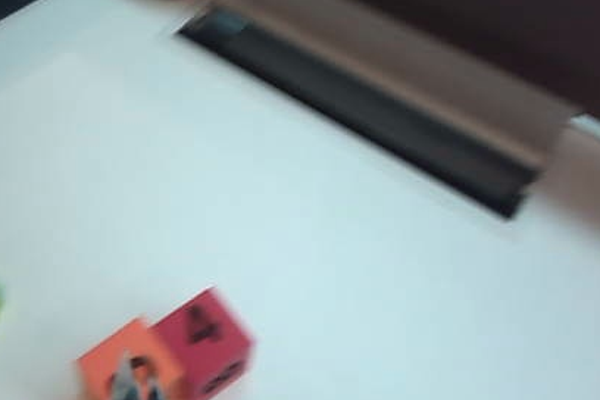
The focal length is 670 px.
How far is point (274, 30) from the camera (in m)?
0.714
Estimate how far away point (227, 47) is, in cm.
69.6
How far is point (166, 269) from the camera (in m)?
0.535
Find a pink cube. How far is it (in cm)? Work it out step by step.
Position in the image: (209, 341)
Edge pixels: (175, 311), (228, 384)
Apparent size = √((228 - 175)² + (384 - 311)²) = 90 px
True size ≈ 6.2 cm
Depth = focal length · true size / apparent size = 670 · 6.2 / 90 = 46.2 cm
